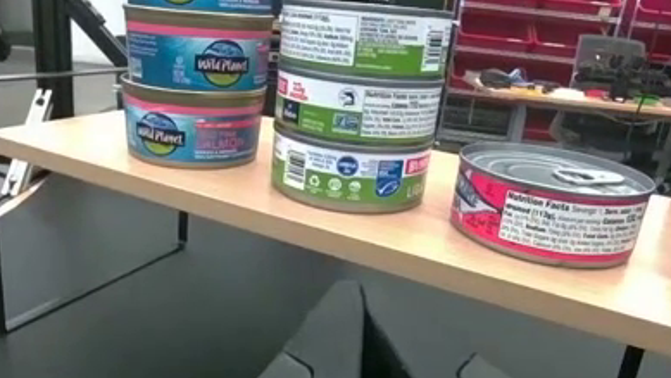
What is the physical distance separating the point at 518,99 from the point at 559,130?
0.65 metres

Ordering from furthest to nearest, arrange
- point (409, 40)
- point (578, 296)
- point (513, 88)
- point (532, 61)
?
point (532, 61)
point (513, 88)
point (409, 40)
point (578, 296)

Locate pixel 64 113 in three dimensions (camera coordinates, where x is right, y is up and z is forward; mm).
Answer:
(-358, 100, 720)

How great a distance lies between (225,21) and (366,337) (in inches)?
9.50

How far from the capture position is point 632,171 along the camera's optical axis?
277mm

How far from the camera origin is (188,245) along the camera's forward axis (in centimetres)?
55.9

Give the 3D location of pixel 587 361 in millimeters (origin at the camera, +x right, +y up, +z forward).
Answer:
(198, -136, 441)

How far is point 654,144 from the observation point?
11.953 ft

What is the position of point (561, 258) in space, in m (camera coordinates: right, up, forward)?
(0.093, -0.029, 0.233)

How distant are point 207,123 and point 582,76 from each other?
3.63 meters

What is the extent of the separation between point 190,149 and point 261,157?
53 mm

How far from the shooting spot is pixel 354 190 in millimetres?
266

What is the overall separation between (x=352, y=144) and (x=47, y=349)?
0.27 metres

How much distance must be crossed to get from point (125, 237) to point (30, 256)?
0.303 feet

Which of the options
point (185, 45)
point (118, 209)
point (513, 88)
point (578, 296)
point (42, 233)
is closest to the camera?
point (578, 296)

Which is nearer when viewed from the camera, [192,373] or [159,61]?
[159,61]

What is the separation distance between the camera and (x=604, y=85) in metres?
3.44

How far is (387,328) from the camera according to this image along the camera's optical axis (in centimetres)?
8.3

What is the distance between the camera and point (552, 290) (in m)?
0.21

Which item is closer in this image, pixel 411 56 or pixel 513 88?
pixel 411 56

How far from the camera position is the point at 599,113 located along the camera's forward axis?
3.51m

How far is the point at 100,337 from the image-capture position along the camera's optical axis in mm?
394

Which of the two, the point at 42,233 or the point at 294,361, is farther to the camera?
the point at 42,233
